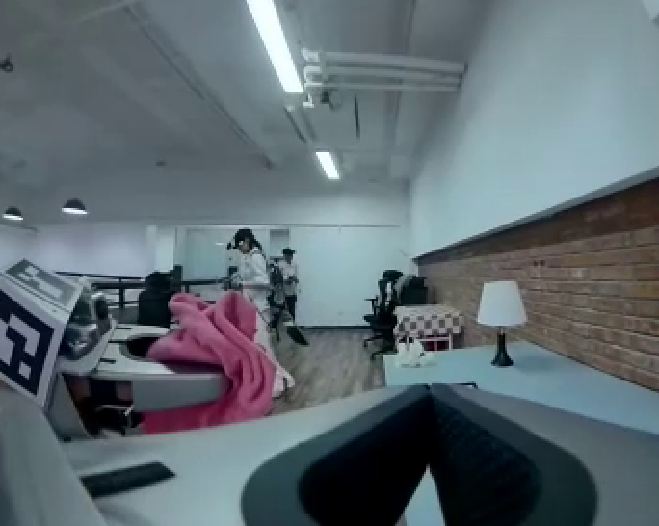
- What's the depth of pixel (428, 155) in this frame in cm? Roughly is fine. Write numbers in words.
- three hundred twelve centimetres
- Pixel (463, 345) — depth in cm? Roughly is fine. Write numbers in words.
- two hundred thirty-seven centimetres
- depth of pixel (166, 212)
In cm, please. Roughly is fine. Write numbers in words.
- five hundred sixty centimetres
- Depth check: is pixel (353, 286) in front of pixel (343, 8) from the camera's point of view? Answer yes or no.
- no
